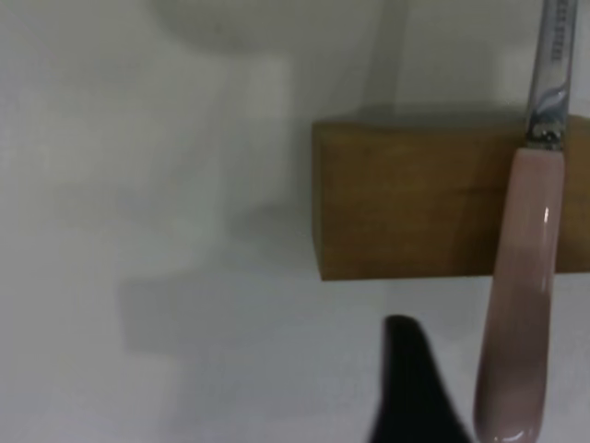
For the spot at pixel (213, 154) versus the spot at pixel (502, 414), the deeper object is the spot at pixel (213, 154).
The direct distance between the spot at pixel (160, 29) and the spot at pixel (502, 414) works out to 11.3 cm.
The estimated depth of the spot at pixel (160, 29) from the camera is 13.7 cm.
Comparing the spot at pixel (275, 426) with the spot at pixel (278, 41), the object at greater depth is the spot at pixel (275, 426).
